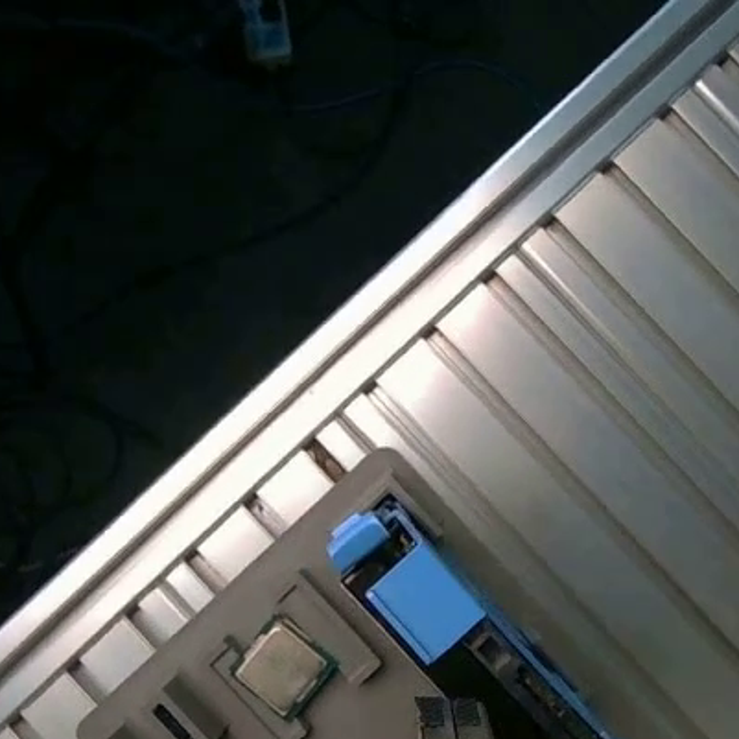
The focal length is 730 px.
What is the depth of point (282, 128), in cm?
118.6
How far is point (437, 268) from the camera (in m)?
0.357
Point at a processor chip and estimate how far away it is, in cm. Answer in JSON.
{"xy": [282, 668], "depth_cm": 33.3}
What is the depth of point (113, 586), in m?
0.356
